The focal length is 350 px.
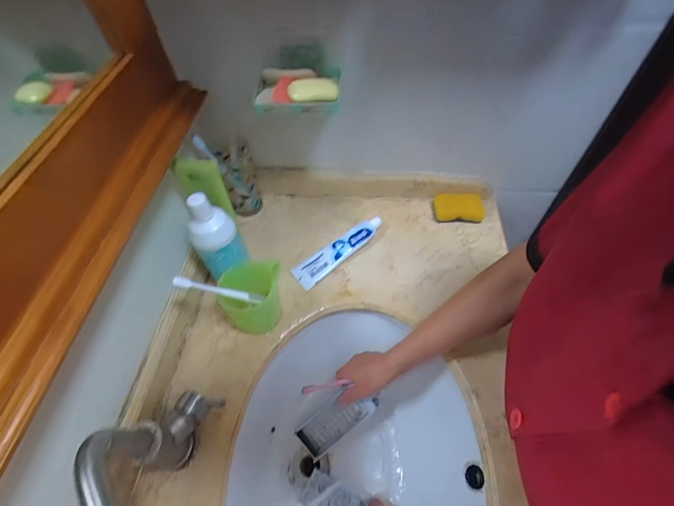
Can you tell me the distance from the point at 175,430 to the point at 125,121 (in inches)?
14.89

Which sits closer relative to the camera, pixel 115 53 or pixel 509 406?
pixel 509 406

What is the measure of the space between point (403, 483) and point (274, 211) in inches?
21.31

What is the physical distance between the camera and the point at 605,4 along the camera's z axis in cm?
44.2

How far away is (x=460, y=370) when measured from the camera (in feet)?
1.699

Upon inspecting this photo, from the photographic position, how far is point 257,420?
1.994ft

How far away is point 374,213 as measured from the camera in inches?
28.69

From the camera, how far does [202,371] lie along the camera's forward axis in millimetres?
531

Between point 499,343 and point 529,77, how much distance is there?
402 mm

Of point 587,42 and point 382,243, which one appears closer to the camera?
point 587,42

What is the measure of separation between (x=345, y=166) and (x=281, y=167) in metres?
0.132

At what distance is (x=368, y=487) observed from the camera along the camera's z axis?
564 millimetres

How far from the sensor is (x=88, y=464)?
0.283 m

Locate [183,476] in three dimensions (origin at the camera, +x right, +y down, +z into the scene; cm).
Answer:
(-20.3, 29.5, 45.9)

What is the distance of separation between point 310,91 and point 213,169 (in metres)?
0.178

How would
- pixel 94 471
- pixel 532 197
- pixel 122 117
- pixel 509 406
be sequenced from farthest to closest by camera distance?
pixel 532 197 > pixel 122 117 > pixel 509 406 > pixel 94 471

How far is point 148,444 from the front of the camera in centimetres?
39.5

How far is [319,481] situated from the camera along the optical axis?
581 mm

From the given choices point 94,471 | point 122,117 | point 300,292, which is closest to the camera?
point 94,471

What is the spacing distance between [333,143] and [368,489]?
58.8 centimetres

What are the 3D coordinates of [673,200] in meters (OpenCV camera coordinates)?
(0.210, -0.033, 0.217)

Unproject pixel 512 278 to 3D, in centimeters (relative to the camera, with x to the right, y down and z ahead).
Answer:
(21.0, 3.1, 41.5)

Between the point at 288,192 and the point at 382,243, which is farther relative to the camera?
the point at 288,192
